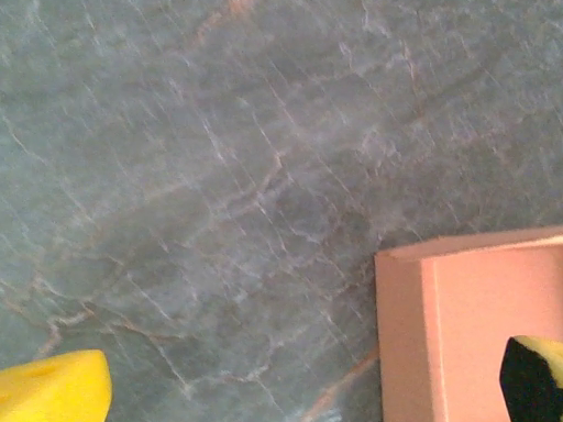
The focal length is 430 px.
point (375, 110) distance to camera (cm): 20
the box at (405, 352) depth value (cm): 17
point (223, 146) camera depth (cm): 18
